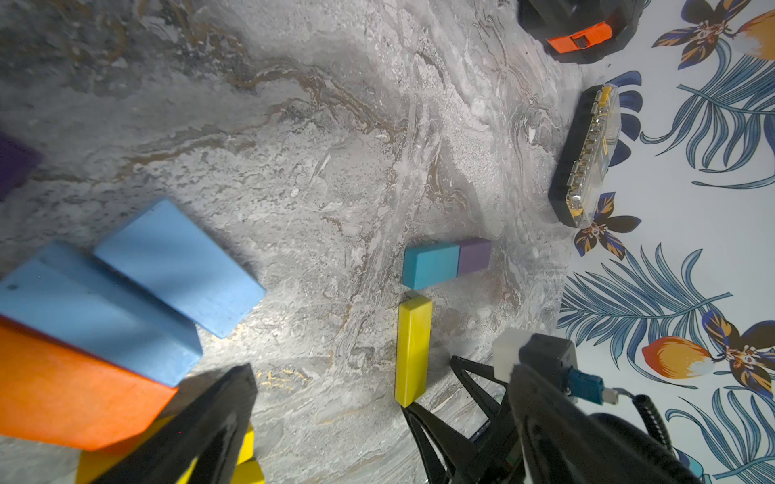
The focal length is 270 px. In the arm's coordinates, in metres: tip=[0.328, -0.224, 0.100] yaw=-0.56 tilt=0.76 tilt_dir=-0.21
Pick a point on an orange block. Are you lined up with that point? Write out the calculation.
Orange block: pixel (76, 390)
Spot straight below the gripper: (281, 295)
Offset right in the picture ≈ -0.081 m
Offset up in the picture ≈ -0.004 m
Picture right, in the arm's axes = (cos(yaw), sin(yaw)) = (cos(-0.56), sin(-0.56)) = (0.847, -0.531)
Picture up, in the arm's axes = (-sin(yaw), cos(yaw)) = (0.531, 0.847)
Move = offset right · picture right + offset up · picture up = -0.081 · (0.847, -0.531) + (-0.004) · (0.531, 0.847) = (-0.071, 0.040) m
Goal = tip + move = (0.328, -0.224) + (-0.071, 0.040) = (0.257, -0.184) m
Distance to move = √((-0.071)² + 0.040²) = 0.081 m
Lined up (within 0.02 m)? 0.081 ≥ 0.02, so no
